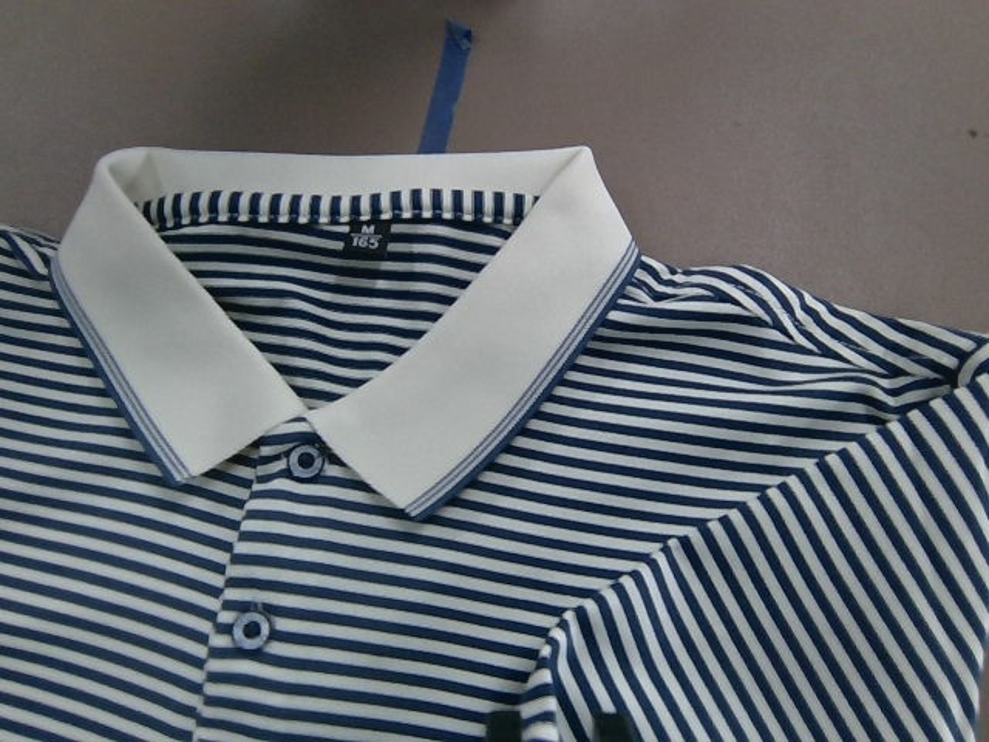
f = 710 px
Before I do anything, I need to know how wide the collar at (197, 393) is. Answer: From the image, the width of the collar at (197, 393) is estimated at 102 mm.
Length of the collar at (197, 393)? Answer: Measured along its longest side, the collar at (197, 393) is about 162 mm.
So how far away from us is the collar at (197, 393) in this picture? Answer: From the viewpoint of this photo, the collar at (197, 393) is 221 mm away.
